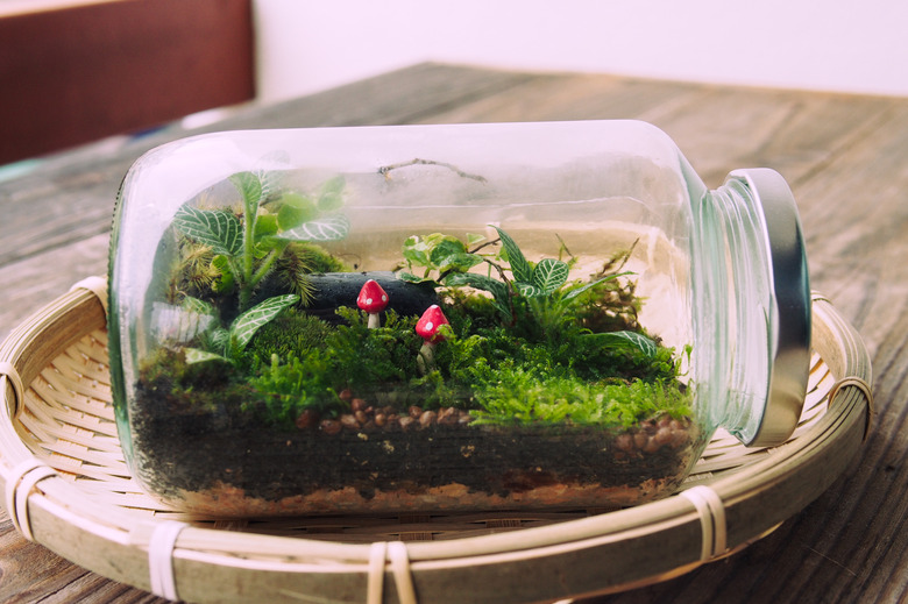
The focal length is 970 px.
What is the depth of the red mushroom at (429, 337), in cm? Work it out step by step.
Edges: (436, 304), (423, 374)
Real span ≈ 2.1 cm
Apparent span = √((436 - 423)² + (374 - 304)²) = 71 px
Depth = focal length · real span / apparent span = 970 · 2.1 / 71 = 28.7 cm
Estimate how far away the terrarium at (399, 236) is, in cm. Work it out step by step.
Edges: (108, 328), (809, 306)
Real span ≈ 20.3 cm
Apparent span = √((809 - 108)² + (328 - 306)²) = 701 px
Depth = focal length · real span / apparent span = 970 · 20.3 / 701 = 28.1 cm
